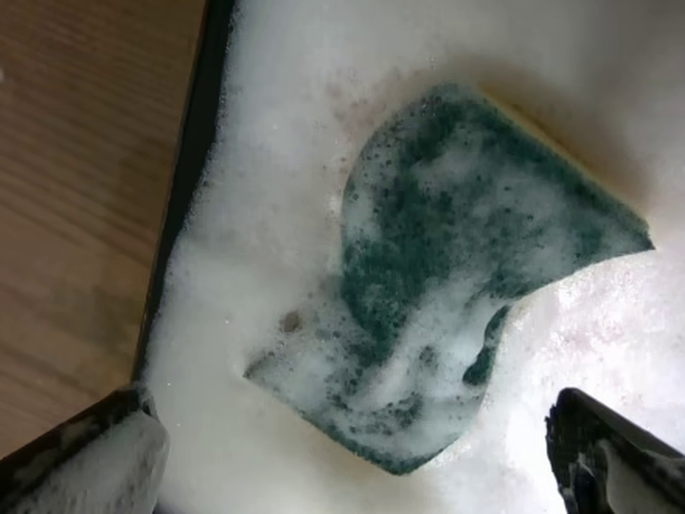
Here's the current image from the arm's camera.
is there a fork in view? No, there's no fork in view.
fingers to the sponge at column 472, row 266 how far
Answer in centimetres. ~8.4 centimetres
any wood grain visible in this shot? yes, on the left
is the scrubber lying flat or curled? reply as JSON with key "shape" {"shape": "curled"}
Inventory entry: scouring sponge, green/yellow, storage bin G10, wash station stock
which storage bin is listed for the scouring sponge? bin G10
